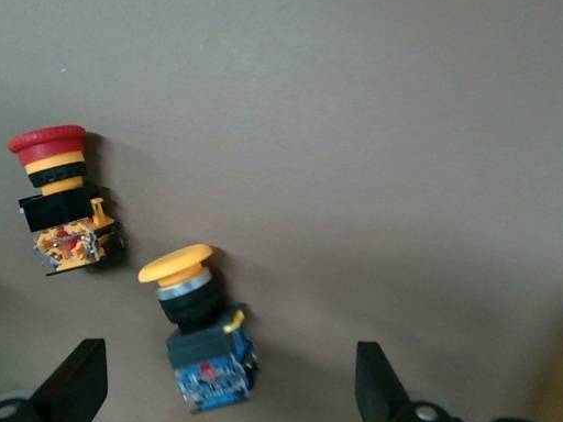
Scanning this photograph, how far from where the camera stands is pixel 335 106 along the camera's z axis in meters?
0.214

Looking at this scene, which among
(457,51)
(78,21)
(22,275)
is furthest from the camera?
(22,275)

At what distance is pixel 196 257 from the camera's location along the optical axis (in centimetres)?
20.6

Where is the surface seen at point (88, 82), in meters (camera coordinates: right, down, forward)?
(-0.109, -0.072, 0.233)

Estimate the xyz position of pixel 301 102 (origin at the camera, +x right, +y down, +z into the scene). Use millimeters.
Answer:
(10, -55, 216)

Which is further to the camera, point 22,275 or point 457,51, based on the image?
point 22,275

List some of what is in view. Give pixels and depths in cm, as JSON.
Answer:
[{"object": "yellow-capped button", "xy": [194, 317], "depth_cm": 20.9}]

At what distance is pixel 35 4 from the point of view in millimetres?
233

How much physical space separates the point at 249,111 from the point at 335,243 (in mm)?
82

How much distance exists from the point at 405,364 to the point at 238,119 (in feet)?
0.504

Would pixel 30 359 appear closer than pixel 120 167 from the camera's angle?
No

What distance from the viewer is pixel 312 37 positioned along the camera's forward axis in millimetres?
212

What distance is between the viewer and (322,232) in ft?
0.729

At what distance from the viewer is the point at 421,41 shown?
0.205 meters

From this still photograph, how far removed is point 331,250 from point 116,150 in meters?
0.131

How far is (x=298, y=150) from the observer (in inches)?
8.64

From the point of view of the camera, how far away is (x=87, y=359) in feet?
0.433

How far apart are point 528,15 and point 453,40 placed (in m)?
0.034
